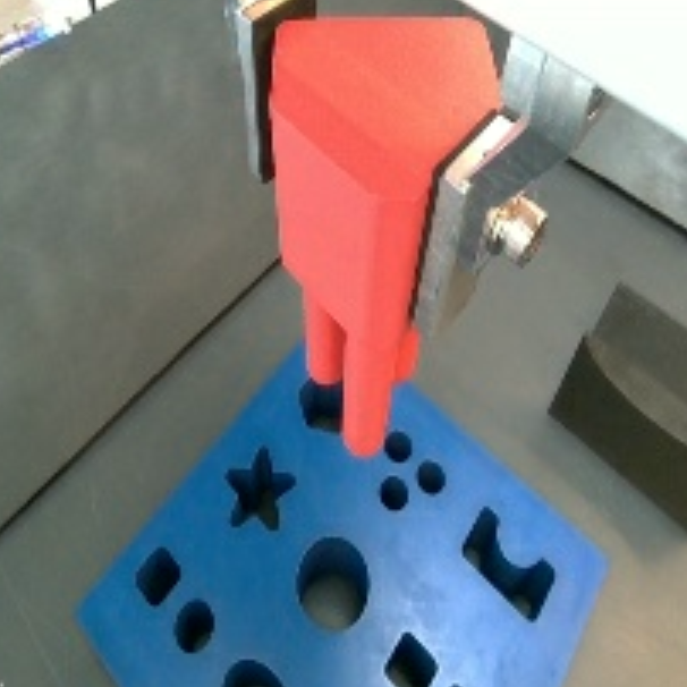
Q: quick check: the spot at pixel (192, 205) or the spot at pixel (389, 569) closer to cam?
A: The spot at pixel (389, 569).
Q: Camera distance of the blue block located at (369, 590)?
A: ~32.2 centimeters.
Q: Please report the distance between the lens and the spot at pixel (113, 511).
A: ~38.4 centimeters.
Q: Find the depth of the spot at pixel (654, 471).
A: ~38.8 centimeters.
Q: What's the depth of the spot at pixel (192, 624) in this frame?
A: ~32.3 centimeters.
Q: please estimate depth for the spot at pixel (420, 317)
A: ~14.0 centimeters.
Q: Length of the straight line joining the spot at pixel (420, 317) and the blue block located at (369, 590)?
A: ~21.6 centimeters.
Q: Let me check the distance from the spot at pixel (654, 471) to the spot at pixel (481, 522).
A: ~13.8 centimeters.
